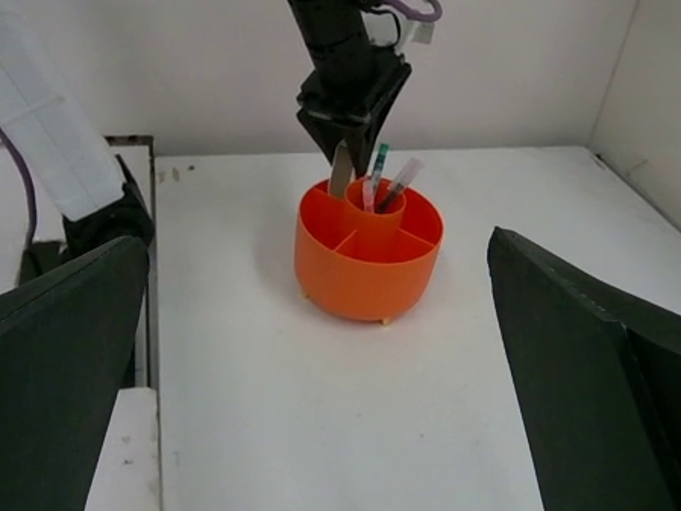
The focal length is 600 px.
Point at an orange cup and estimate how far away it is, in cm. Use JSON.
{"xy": [363, 264], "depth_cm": 55.4}
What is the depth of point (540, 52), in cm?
92.7
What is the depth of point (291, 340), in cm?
57.8
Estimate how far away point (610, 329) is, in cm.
8.5
